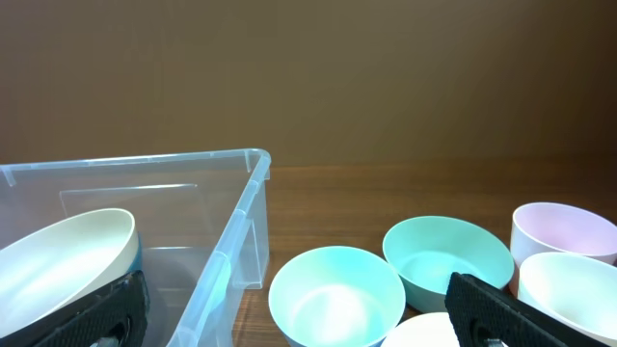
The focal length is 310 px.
left/right shift for the pink cup:
right: 244 millimeters
gripper-frame vertical shift to the light blue bowl at [337, 292]:
down: 179 millimeters
side shift to align with the light blue bowl at [337, 292]:
right: 33 millimeters
end effector advance needed to reach the light blue bowl at [337, 292]:
173 millimeters
gripper advance to level with the pink cup:
186 millimeters
the pale cyan bowl at [438, 246] left or right of hand:
right
end effector to the pale cyan bowl at [438, 246] axial:
226 millimeters
